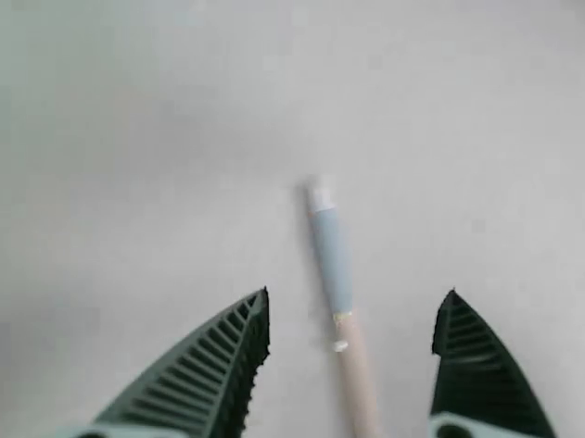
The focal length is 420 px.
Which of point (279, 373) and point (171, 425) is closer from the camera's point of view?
point (171, 425)

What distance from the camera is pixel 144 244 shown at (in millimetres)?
210

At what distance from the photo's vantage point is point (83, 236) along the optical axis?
8.20 inches

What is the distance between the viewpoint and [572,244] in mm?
228

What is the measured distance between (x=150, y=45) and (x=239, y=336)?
178 millimetres

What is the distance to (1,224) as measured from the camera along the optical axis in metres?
0.205

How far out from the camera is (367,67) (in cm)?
22.9

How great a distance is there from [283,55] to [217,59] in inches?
1.38

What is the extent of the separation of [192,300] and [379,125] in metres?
0.134

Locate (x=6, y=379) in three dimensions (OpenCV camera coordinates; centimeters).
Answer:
(-13.6, 7.6, 19.8)

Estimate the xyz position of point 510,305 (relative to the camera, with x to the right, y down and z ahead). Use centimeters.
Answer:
(11.5, 4.5, 22.1)

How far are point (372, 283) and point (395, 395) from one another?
2.24 inches

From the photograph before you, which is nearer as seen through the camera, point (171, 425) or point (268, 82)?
point (171, 425)

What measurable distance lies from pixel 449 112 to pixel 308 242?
105 mm

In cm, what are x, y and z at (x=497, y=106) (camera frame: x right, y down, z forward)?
(11.3, -6.2, 23.2)

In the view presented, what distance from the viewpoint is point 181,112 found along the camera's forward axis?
0.219m

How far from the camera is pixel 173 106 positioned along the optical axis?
0.719 feet

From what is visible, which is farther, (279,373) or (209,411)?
(279,373)

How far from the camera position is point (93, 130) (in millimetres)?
214

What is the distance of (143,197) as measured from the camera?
0.697ft

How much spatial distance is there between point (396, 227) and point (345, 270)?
0.036 metres
